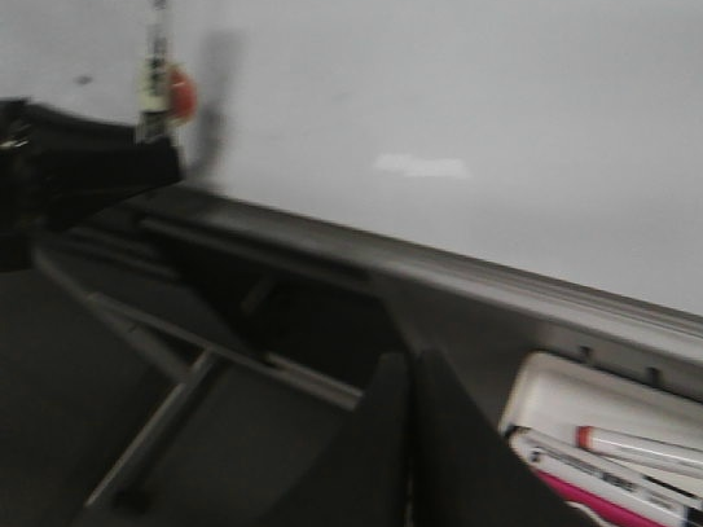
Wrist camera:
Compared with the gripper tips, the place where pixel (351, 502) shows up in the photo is lower.
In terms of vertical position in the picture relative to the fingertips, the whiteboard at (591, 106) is further up.
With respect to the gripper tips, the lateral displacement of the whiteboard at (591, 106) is 7.3 centimeters to the right.
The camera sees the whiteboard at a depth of 26.4 centimeters.
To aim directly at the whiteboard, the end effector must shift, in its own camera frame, up.
